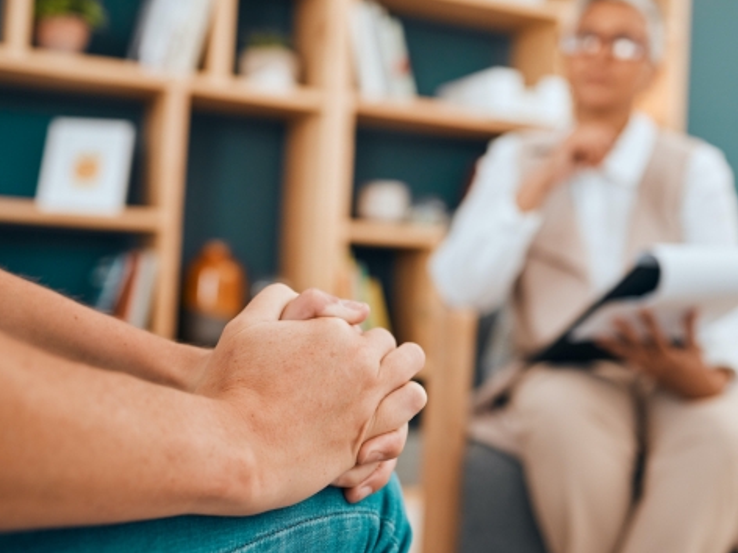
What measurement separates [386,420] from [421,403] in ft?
0.12

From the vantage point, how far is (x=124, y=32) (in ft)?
8.11

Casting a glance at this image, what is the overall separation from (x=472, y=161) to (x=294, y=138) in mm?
652

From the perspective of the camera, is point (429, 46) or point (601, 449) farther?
point (429, 46)

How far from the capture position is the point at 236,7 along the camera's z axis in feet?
8.31

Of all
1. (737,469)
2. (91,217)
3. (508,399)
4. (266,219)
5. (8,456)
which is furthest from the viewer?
(266,219)

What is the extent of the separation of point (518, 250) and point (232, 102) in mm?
1186

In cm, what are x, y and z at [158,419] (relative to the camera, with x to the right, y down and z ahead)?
(-11, 8, 43)

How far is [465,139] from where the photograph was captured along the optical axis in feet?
9.25

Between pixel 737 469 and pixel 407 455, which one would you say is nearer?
pixel 737 469

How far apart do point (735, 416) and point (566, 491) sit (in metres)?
0.32

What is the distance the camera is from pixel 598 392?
4.46 ft

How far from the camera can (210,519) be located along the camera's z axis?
473 millimetres

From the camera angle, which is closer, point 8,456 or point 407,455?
point 8,456

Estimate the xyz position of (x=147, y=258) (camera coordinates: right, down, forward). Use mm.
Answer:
(-616, -50, 2254)

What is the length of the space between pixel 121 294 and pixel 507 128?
4.27ft

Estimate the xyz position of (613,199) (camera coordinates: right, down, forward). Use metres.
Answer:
(0.50, -0.16, 1.61)

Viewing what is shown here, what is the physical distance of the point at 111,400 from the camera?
42 cm

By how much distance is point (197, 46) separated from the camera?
2262mm

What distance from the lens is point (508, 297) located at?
63.9 inches

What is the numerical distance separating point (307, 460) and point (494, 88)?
7.18 feet

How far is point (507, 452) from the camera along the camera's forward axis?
1.34 metres

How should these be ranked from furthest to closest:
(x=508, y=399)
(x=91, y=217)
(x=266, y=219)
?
(x=266, y=219)
(x=91, y=217)
(x=508, y=399)
